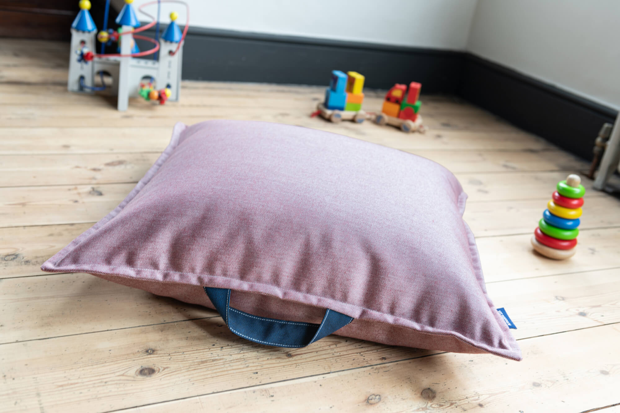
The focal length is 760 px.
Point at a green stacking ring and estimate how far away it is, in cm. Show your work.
Pixel: (557, 231)
Edge pixels: (538, 226), (576, 236)
Apparent size = sqrt((576 - 538)**2 + (236 - 226)**2) = 39 px
Actual size ~ 7.9 cm
Depth = focal length * actual size / apparent size = 760 * 7.9 / 39 = 153.9 cm
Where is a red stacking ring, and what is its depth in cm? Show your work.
Pixel: (553, 240)
Edge pixels: (533, 235), (573, 246)
Apparent size = sqrt((573 - 533)**2 + (246 - 235)**2) = 41 px
Actual size ~ 8.2 cm
Depth = focal length * actual size / apparent size = 760 * 8.2 / 41 = 152.0 cm
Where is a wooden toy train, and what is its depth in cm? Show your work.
Pixel: (354, 98)
Edge pixels: (325, 95), (418, 111)
Apparent size = sqrt((418 - 325)**2 + (111 - 95)**2) = 94 px
Actual size ~ 27.7 cm
Depth = focal length * actual size / apparent size = 760 * 27.7 / 94 = 224.0 cm
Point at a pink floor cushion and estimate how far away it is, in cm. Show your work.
Pixel: (302, 239)
Edge pixels: (104, 217), (480, 273)
Apparent size = sqrt((480 - 104)**2 + (273 - 217)**2) = 380 px
Actual size ~ 58.3 cm
Depth = focal length * actual size / apparent size = 760 * 58.3 / 380 = 116.6 cm
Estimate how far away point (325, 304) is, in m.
1.131
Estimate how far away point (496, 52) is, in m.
2.645
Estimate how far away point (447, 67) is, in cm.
280.5
